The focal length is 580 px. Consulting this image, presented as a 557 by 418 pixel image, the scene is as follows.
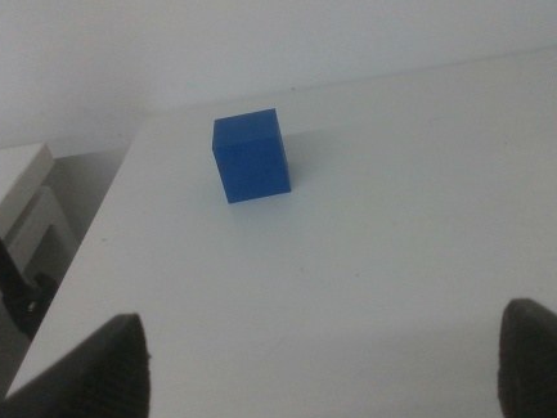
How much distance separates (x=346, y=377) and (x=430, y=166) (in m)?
0.209

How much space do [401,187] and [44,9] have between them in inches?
15.98

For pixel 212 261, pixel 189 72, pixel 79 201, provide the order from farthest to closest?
1. pixel 79 201
2. pixel 189 72
3. pixel 212 261

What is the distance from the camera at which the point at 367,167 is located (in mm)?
461

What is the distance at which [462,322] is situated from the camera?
0.303m

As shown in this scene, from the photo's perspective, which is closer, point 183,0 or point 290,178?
point 290,178

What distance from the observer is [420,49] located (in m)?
0.591

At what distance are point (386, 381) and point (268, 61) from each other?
409mm

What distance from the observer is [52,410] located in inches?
3.28

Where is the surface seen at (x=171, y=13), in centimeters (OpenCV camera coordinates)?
(-10.6, -19.5, 58.7)

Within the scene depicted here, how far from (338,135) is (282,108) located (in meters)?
0.101

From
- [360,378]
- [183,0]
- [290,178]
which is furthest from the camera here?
[183,0]

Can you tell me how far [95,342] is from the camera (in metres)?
0.103

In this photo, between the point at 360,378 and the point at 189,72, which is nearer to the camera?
the point at 360,378

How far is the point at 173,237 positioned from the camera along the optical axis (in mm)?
435

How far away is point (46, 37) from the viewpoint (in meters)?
0.610

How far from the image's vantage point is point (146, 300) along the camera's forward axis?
0.378 metres

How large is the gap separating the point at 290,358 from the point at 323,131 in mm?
271

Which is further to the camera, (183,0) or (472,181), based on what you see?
(183,0)

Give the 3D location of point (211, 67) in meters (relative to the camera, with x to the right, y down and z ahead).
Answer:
(-0.070, -0.149, 0.616)

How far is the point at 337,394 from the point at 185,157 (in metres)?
0.320

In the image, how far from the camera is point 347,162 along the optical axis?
0.474 m

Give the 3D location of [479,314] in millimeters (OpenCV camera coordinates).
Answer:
(107, 56, 305)
